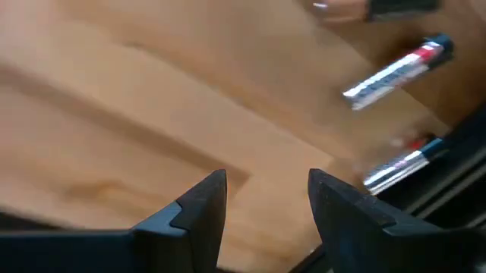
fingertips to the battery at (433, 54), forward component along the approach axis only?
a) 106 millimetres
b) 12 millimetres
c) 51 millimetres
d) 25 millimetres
d
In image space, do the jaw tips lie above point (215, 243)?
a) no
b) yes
b
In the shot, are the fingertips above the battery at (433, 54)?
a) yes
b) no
b
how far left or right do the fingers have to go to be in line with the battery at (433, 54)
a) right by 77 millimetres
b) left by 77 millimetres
a
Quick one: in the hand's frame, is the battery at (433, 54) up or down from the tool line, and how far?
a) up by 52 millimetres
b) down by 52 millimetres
a
